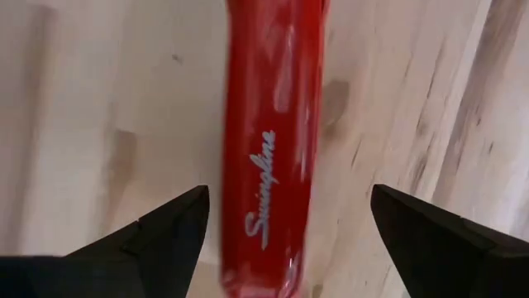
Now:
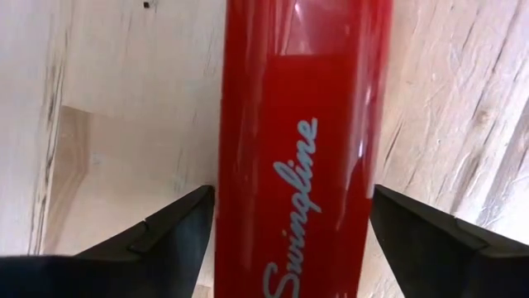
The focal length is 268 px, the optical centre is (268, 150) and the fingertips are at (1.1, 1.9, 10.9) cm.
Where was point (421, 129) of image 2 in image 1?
[377, 141]
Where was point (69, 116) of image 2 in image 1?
[119, 137]
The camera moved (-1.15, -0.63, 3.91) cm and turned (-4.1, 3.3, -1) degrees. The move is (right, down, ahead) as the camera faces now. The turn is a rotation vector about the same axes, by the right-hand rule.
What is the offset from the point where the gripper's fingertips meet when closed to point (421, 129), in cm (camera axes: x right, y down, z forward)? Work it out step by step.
Same point in image 1: (377, 141)
Lens distortion: small
Corrected for the turn = (377, 141) rotated by (4.1, -3.3, 1) degrees = (360, 124)
Shift in x = 360 - 421 = -61 px
Pixels from centre = 360 - 268 = 92 px
Depth = (focal length * move right - pixels from centre * move ahead) / shift = (268 * (-1.15) - 92 * 3.91) / (-61) = (-308.2 - 359.72) / (-61) = -667.92 / (-61) = 10.9 cm
Right of the camera = (x - centre x) * depth / focal length = (421 - 268) * 10.9 / 268 = 6.2 cm
Down from the camera = (y - centre y) * depth / focal length = (129 - 150) * 10.9 / 268 = -0.9 cm
Offset = (right, down, depth) - fingertips = (6.2, -0.9, 10.9) - (1.1, 1.9, 10.9) = (5.1, -2.8, 0.0) cm
Between the fingers? no
